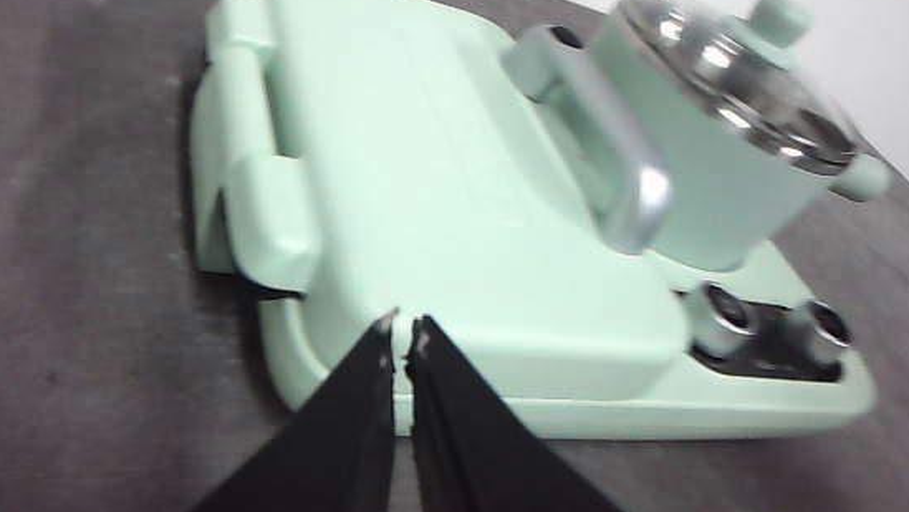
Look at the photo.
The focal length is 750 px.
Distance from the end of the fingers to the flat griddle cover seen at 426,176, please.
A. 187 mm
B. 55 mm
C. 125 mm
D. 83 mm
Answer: A. 187 mm
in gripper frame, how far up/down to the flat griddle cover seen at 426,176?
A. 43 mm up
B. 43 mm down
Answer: B. 43 mm down
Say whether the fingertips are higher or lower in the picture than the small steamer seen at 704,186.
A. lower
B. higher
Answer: A. lower
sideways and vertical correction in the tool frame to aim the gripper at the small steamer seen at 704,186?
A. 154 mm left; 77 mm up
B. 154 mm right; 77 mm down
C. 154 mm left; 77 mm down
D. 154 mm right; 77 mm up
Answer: B. 154 mm right; 77 mm down
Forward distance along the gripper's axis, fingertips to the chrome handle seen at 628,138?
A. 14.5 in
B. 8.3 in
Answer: B. 8.3 in
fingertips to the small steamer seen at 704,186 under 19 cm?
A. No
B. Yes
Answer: A. No
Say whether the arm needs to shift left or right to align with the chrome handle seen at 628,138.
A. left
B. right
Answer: B. right
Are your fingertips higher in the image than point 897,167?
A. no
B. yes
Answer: A. no
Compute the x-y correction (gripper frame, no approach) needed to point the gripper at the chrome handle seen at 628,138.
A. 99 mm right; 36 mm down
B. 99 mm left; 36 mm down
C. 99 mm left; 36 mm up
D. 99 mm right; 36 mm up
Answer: A. 99 mm right; 36 mm down
